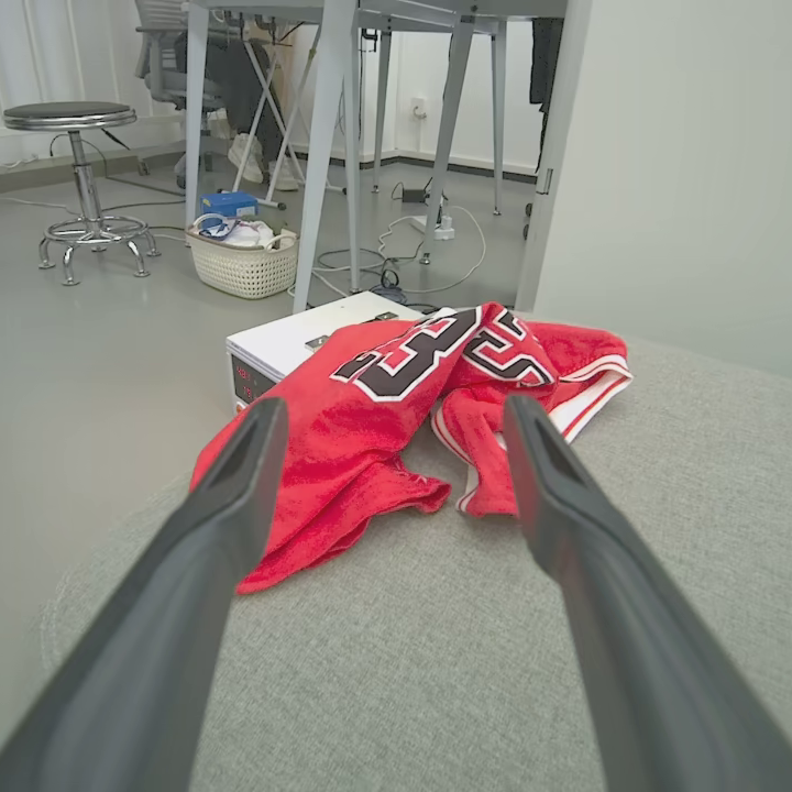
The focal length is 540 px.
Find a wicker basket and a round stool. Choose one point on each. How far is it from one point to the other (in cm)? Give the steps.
Wicker basket: pixel (243, 271), depth ≈ 143.9 cm
Round stool: pixel (96, 229), depth ≈ 159.2 cm
Difference across the image ≈ 50.7 cm
Depth difference = 159.2 − 143.9 = 15.3 cm
Straight-line distance = √(difference across the image² + depth difference²) = √(50.7² + 15.3²) = 53.0 cm
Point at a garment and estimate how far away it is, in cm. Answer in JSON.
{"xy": [395, 375], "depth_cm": 30.3}
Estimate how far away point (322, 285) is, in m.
1.58
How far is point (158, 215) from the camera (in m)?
2.23
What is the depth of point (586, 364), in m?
0.39
